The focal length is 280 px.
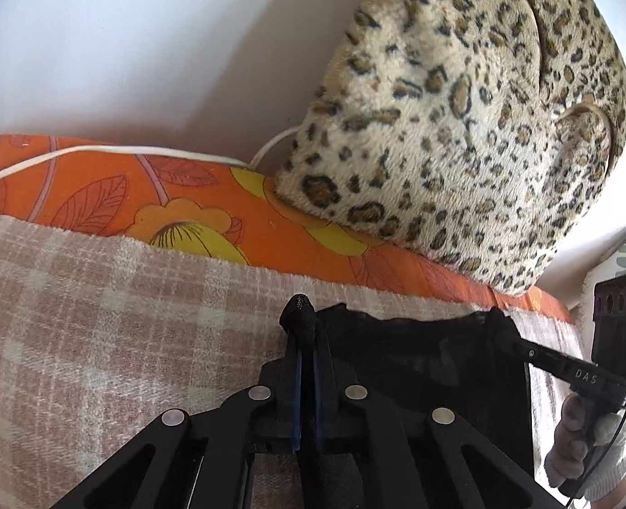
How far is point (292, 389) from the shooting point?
0.079 m

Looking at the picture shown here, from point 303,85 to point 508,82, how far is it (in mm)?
177

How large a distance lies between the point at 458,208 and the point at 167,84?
0.279 metres

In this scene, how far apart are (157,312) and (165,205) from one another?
69mm

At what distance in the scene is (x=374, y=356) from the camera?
14.9 cm

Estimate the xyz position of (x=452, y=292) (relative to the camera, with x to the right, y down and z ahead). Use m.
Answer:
(0.127, 0.033, 0.231)

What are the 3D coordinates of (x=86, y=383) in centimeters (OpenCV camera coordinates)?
(-9.4, 5.3, 7.9)

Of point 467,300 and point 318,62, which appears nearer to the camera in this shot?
point 318,62

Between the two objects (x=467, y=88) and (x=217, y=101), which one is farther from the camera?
(x=217, y=101)

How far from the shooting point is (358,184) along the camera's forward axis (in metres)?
0.183

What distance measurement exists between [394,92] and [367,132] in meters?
0.034

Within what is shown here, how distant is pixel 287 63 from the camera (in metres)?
0.200

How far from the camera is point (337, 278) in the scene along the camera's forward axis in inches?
6.97

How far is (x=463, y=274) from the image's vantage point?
0.252 metres

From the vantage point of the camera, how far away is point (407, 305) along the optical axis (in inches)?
7.38

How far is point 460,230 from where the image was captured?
219 millimetres
